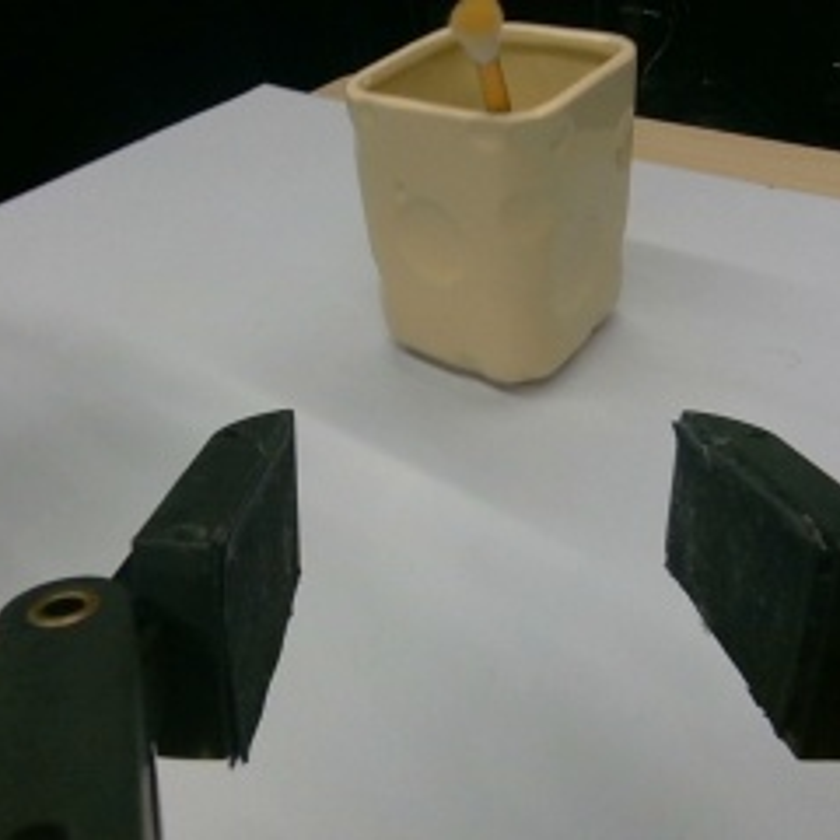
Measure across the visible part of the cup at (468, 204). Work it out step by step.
Real size ≈ 9.4 cm
Opposite edges: (365, 204), (624, 204)
Apparent size = 624 − 365 = 259 px
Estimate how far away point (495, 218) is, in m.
0.244
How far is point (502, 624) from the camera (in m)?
0.223
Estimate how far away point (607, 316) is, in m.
0.329
